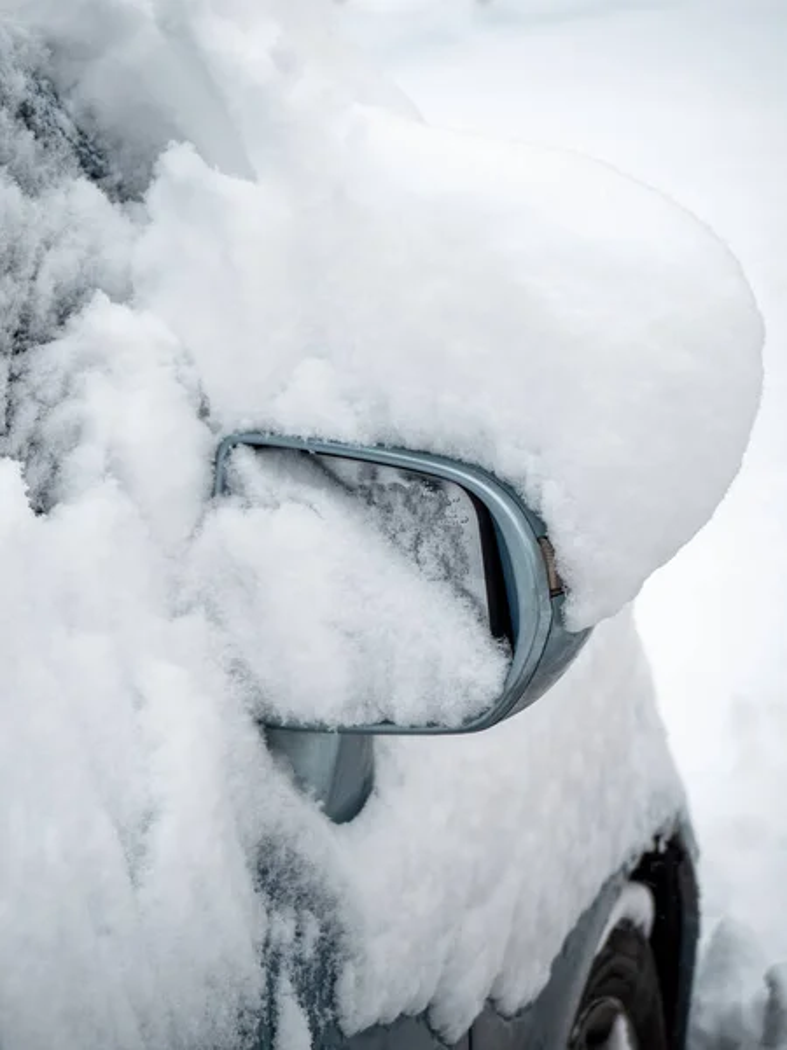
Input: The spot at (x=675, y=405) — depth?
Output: 84.0 cm
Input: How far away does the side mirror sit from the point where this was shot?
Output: 89.3 cm
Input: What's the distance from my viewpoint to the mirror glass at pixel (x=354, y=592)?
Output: 89.4 cm
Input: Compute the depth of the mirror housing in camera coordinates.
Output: 86.2 cm
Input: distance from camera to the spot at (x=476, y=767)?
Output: 108.6 cm
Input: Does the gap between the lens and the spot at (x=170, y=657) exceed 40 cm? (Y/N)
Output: Y
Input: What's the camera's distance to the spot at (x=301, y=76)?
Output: 97.8 cm
